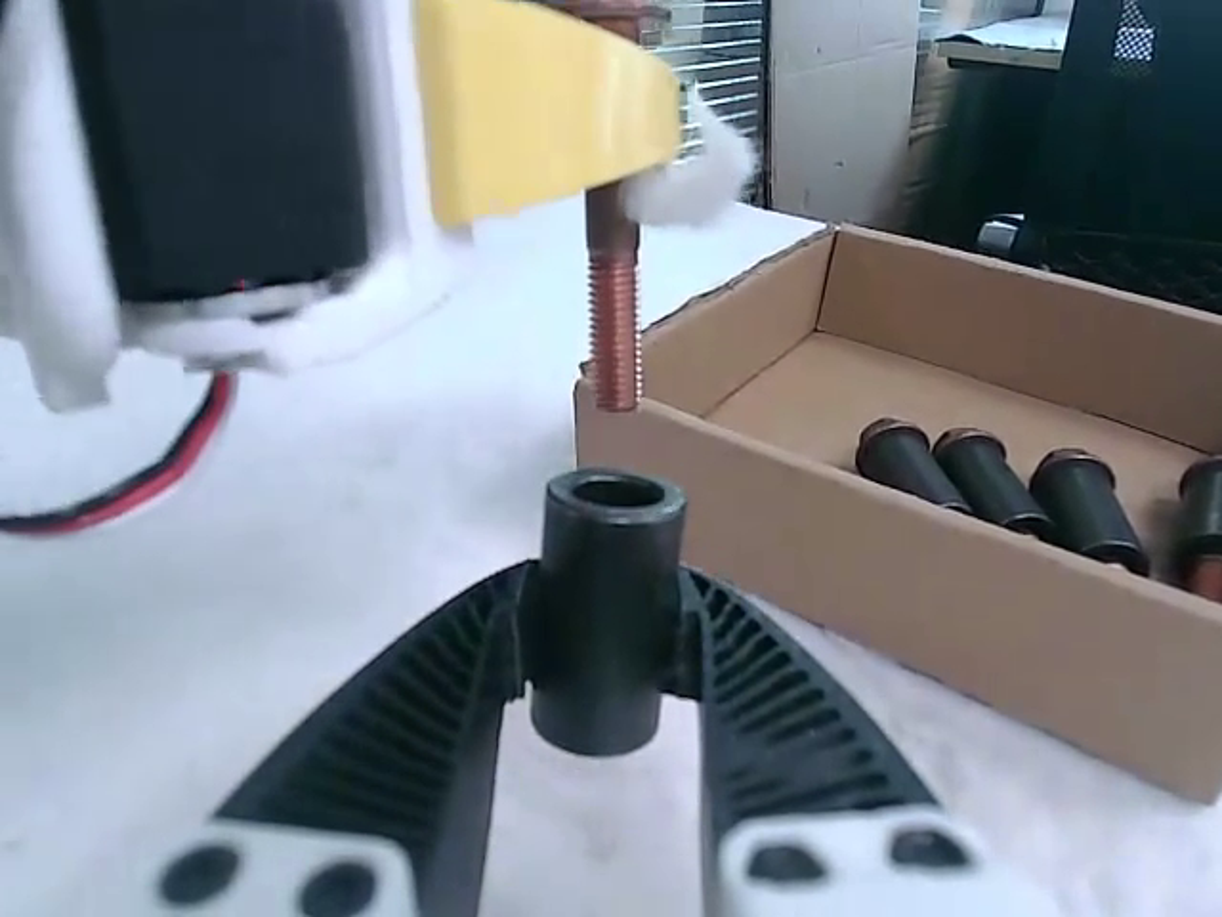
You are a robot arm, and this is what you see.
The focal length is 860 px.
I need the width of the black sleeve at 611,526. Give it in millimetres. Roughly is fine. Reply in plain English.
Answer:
About 21 millimetres.
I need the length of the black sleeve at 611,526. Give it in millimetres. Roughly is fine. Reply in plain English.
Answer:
I'd guess 41 millimetres.
